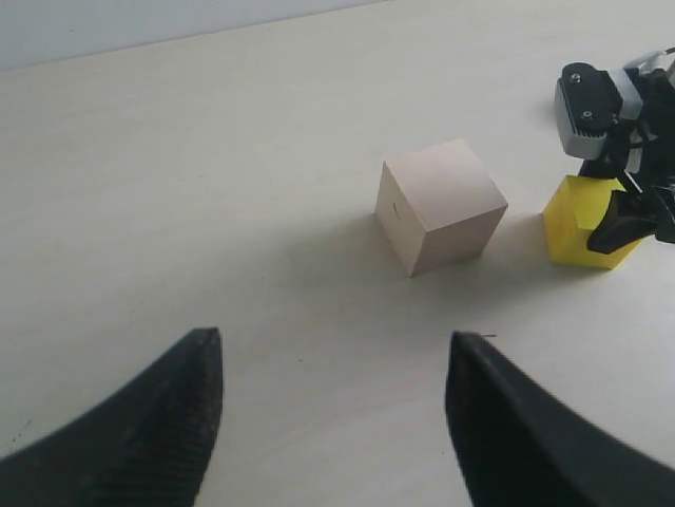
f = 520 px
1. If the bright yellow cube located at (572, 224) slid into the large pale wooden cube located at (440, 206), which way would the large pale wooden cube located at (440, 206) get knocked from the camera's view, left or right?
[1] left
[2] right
[1] left
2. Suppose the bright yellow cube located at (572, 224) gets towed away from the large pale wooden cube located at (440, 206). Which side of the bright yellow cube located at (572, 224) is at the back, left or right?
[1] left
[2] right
[1] left
